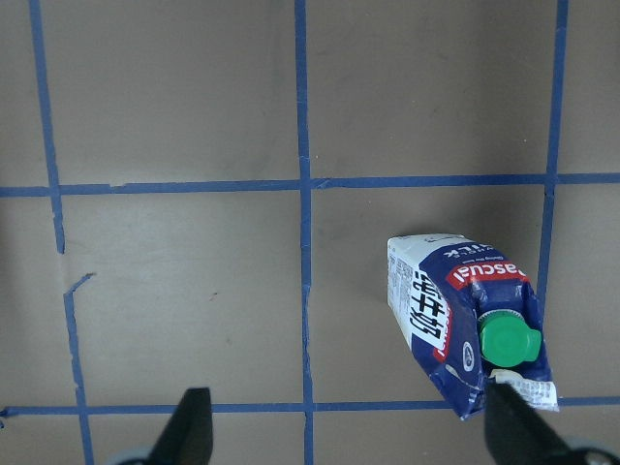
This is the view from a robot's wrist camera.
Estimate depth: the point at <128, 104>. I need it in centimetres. 42.4
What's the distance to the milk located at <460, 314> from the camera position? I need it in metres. 0.282
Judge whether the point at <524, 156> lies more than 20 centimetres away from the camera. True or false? True.
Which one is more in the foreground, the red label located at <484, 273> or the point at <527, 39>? red label located at <484, 273>
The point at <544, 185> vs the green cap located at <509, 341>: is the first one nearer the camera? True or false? False.
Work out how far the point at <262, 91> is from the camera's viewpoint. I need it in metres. 0.422
